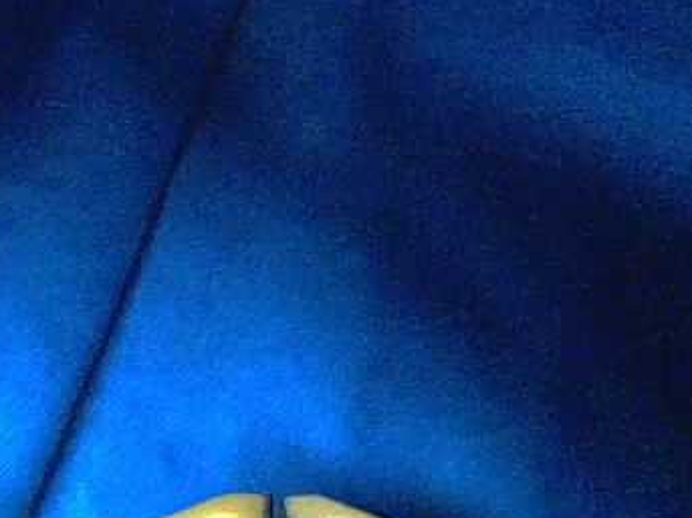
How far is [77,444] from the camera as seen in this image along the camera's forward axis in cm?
10.0

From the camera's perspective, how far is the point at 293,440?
101 millimetres

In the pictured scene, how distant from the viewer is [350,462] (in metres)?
0.10

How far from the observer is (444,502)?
0.327 feet

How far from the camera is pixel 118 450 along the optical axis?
0.10m

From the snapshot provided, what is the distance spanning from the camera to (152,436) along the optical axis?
10.1cm

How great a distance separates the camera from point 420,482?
0.330 ft

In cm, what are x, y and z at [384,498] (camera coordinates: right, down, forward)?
(0.5, 3.0, 9.9)

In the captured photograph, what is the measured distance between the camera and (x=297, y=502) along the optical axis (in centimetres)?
8.6

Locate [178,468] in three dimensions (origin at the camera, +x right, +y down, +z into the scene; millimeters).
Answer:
(-21, 27, 99)

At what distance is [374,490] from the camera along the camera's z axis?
99 mm
